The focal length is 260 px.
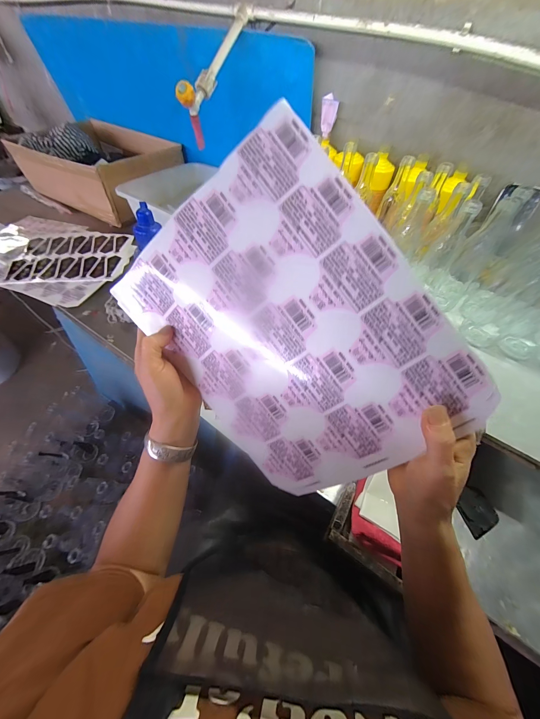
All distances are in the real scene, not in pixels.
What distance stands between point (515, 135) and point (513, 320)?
388 mm

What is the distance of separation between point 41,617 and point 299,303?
349 millimetres

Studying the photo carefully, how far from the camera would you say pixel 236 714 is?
0.156 metres

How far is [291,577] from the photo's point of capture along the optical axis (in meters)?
0.305

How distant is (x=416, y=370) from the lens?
0.220 meters

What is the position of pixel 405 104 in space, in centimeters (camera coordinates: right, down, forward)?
(30.9, -58.4, 59.9)

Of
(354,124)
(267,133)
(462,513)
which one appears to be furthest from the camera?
(354,124)

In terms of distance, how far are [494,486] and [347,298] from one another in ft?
1.694

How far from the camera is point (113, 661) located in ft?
0.561

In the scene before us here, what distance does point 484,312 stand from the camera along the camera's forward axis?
52.9 cm

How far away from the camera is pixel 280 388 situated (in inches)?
10.17

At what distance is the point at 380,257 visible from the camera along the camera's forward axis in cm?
21.1

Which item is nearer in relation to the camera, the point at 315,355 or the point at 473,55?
the point at 315,355

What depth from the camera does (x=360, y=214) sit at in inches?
8.27

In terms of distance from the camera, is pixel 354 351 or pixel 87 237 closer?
pixel 354 351

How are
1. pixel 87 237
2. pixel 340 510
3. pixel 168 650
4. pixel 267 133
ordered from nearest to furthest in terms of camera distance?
pixel 168 650, pixel 267 133, pixel 340 510, pixel 87 237

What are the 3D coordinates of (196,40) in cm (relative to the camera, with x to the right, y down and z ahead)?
(-21.7, -94.3, 77.5)

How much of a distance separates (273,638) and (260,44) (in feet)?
3.608

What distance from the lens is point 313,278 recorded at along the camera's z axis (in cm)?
22.6

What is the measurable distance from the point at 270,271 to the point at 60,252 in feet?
2.953

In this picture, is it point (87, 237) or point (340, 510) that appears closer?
point (340, 510)

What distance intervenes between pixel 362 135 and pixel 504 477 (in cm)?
85.5

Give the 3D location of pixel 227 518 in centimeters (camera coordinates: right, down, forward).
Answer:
(-8.3, 31.0, 51.2)
